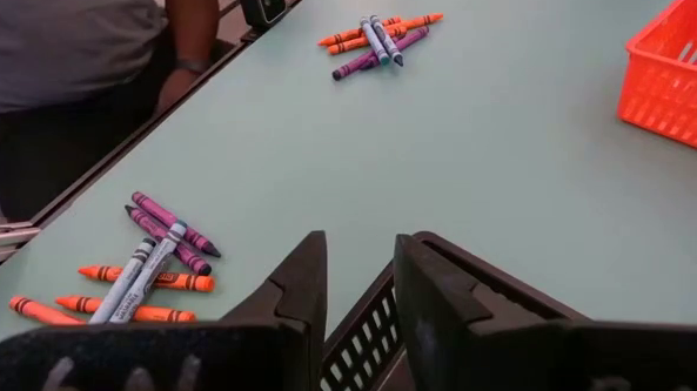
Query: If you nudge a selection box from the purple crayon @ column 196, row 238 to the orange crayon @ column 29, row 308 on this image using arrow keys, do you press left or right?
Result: left
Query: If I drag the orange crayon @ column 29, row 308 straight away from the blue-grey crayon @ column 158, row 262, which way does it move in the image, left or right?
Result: left
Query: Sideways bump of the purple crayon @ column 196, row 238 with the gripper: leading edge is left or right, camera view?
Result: left
